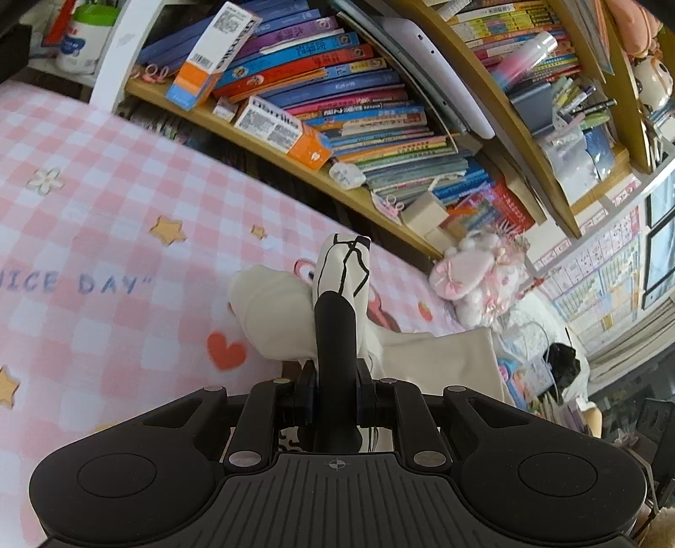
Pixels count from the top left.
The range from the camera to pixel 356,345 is 13.6 cm.
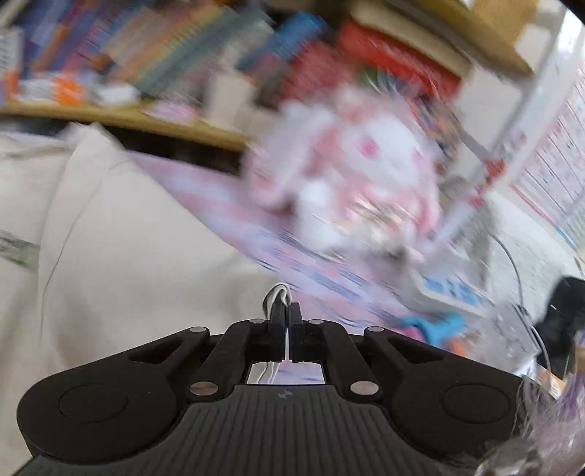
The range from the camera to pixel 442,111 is 31.5 cm.
